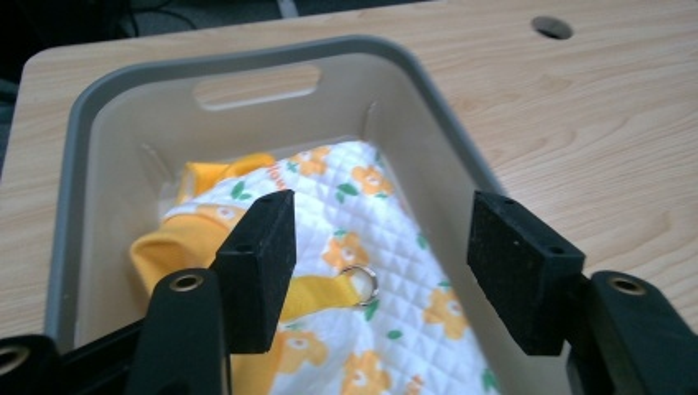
Question: The surface at [553, 107]: how much farther than the grey bin located at [99, 99] in inches? Round it.
Answer: The extra depth of the surface at [553, 107] over the grey bin located at [99, 99] is 6 inches.

Question: the depth at the surface at [448, 277] in inches? Round it.
Answer: From the look of it, the surface at [448, 277] is 9 inches from the camera.

Question: Is the surface at [397, 68] more than 5 inches from where the picture was taken? Yes or no?
Answer: yes

Question: Find the depth of the surface at [41, 232]. Measure in inches. Round it.
Answer: The distance between the lens and the surface at [41, 232] is 9 inches.

Question: How far off is the surface at [349, 274] from whoever took this picture in inches? Round it.
Answer: From the viewpoint of this photo, the surface at [349, 274] is 8 inches away.

Question: Say the depth of the surface at [307, 186]. Measure in inches. Round it.
Answer: The scene depth at the surface at [307, 186] is 9 inches.

Question: What depth would a depth sensor at the camera report for the surface at [318, 198] in inches? Round it.
Answer: The depth of the surface at [318, 198] is 9 inches.

